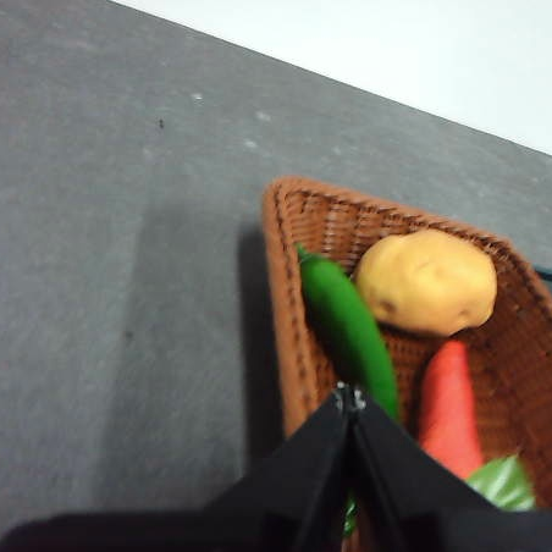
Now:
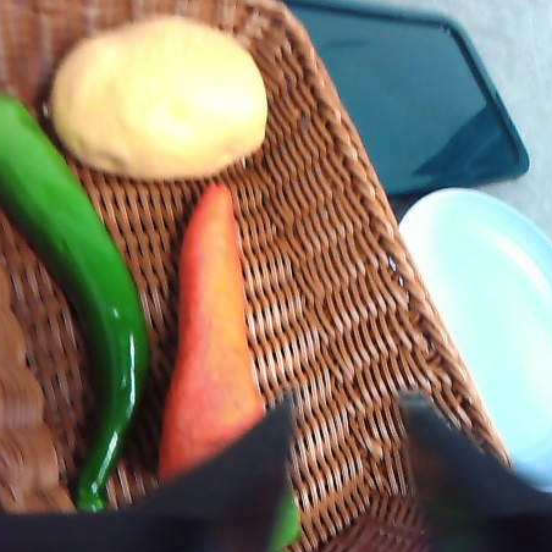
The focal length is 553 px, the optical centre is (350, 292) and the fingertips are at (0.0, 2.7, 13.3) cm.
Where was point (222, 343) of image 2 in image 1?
[456, 425]
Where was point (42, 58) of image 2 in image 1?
[349, 255]
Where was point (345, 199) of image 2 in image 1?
out of view
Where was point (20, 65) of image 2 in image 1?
[336, 257]
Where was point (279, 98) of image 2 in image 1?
[502, 299]
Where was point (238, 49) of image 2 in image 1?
[479, 254]
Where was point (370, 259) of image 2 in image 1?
out of view
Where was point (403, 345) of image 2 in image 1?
out of view
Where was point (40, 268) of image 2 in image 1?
[329, 367]
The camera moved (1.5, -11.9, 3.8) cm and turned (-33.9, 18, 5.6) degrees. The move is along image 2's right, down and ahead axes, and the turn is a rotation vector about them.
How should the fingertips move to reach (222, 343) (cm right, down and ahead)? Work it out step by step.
Same point in image 1: (456, 425)
Lens distortion: small
Without the rotation = (456, 425) rotated by (33.9, -18, -5.6) degrees = (272, 82)
Parallax in y = 82 − 343 = -261 px
Pixels from centre = 82 − 292 = -210 px
Depth = (focal length × move down − pixels from centre × move ahead) / parallax = (553 × (-11.9) − (-210) × 3.8) / (-261) = (-6580.7 − (-798)) / (-261) = -5782.7 / (-261) = 22.2 cm
Right of the camera = (x − centre x) × depth / focal length = (222 − 350) × 22.2 / 553 = -5.1 cm
Down from the camera = (y − centre y) × depth / focal length = (343 − 292) × 22.2 / 553 = 2.0 cm
From the fingertips = (right, down, depth) − fingertips = (-5.1, 2.0, 22.2) − (0.0, 2.7, 13.3) = (-5.1, -0.7, 8.9) cm
Between the fingers? no
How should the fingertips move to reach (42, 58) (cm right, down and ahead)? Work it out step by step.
Same point in image 1: (349, 255)
Lens distortion: small
Without the rotation = (349, 255) rotated by (33.9, -18, -5.6) degrees = (113, -144)
Parallax in y = -144 − 58 = -202 px
Pixels from centre = -144 − 292 = -436 px
Depth = (focal length × move down − pixels from centre × move ahead) / parallax = (553 × (-11.9) − (-436) × 3.8) / (-202) = (-6580.7 − (-1656.8)) / (-202) = -4923.9 / (-202) = 24.4 cm
Right of the camera = (x − centre x) × depth / focal length = (42 − 350) × 24.4 / 553 = -13.6 cm
Down from the camera = (y − centre y) × depth / focal length = (58 − 292) × 24.4 / 553 = -10.3 cm
From the fingertips = (right, down, depth) − fingertips = (-13.6, -10.3, 24.4) − (0.0, 2.7, 13.3) = (-13.6, -13.0, 11.1) cm
Between the fingers? no
